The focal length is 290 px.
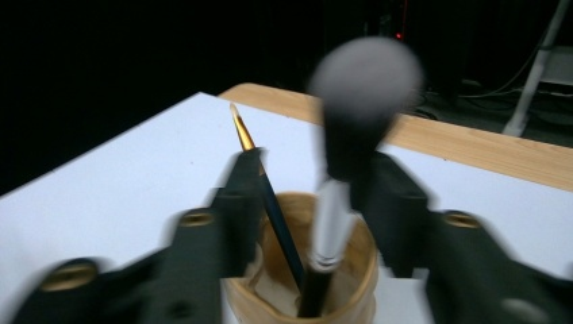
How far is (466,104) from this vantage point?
162.7 cm

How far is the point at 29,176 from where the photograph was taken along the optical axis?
703 mm

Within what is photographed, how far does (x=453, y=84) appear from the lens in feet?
4.671

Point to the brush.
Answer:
(345, 168)

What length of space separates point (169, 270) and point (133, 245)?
0.240m

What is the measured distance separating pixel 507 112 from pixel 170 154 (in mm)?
1735

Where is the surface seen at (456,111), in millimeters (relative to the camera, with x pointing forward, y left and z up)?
(1591, -925, 275)

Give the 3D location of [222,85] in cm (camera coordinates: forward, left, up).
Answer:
(108.5, 23.6, 28.2)

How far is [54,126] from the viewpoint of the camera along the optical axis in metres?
0.712

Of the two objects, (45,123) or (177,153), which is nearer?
(177,153)

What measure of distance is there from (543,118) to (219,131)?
1720 millimetres

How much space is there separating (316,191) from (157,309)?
0.236 meters

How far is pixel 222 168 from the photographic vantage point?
0.328 meters

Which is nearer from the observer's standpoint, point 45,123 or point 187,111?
point 187,111

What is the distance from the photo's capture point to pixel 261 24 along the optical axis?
1182mm

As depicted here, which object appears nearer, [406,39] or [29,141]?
[29,141]

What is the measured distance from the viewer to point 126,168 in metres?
0.358

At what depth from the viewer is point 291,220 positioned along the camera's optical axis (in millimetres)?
173
